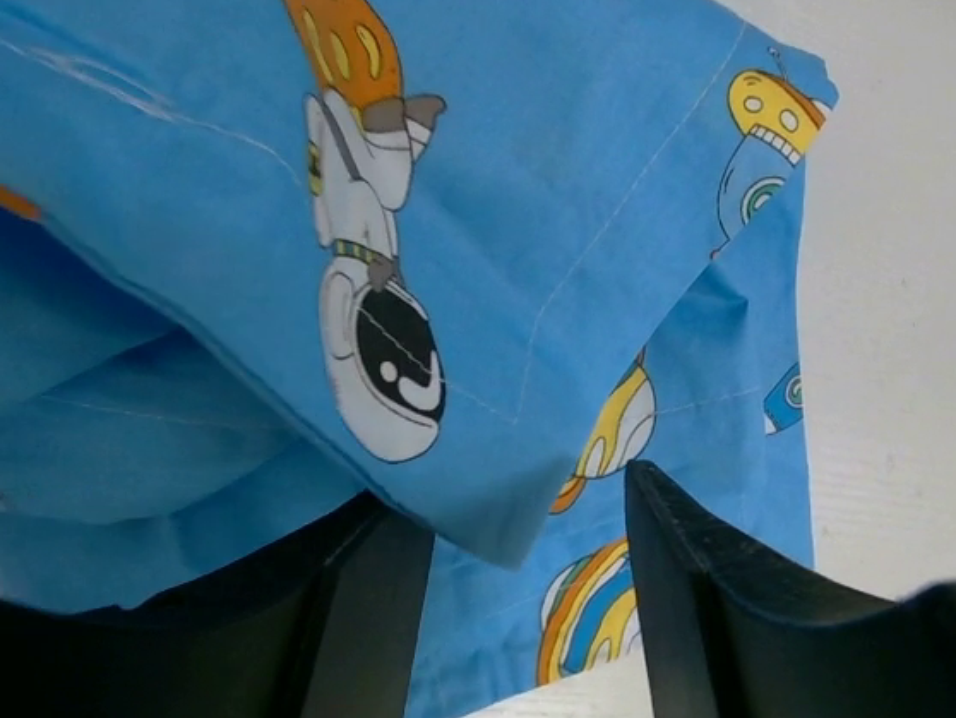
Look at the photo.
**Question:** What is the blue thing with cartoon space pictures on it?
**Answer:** A piece of printed fabric

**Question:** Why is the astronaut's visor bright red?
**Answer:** The astronaut's visor isn't red; it is black with white highlights.

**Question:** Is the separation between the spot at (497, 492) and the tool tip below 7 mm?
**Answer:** No

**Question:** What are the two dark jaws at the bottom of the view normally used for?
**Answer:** They are used for gripping and picking up objects.

